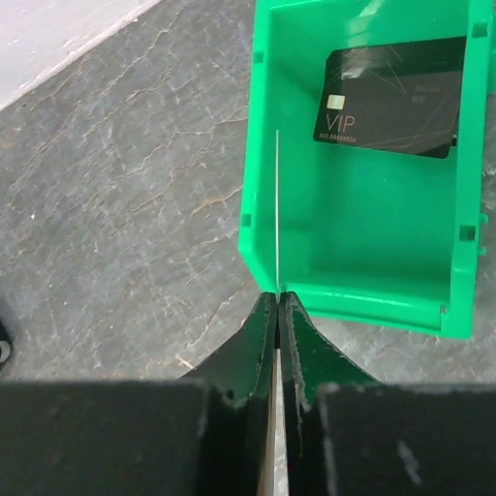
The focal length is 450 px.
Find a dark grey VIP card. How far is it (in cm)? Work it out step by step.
Pixel: (393, 83)
Edge pixels: (382, 149), (397, 43)
Size in the image = sqrt((397 - 382)^2 + (149 - 43)^2) = 107 px
True size: about 6.4 cm
Depth = focal length * true size / size in the image = 450 * 6.4 / 107 = 26.9 cm
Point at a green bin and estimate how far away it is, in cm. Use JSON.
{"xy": [380, 217], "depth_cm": 28.8}
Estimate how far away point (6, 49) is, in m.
0.39
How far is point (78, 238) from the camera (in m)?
0.41
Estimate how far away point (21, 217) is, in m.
0.45
